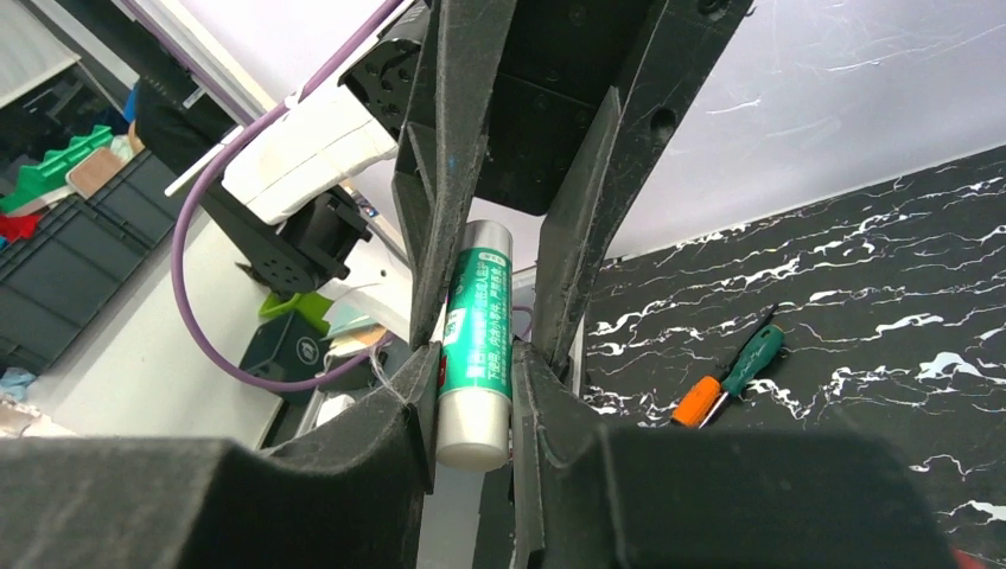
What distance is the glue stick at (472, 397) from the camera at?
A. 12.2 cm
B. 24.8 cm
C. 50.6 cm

A. 12.2 cm

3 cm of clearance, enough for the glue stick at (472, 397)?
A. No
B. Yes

B. Yes

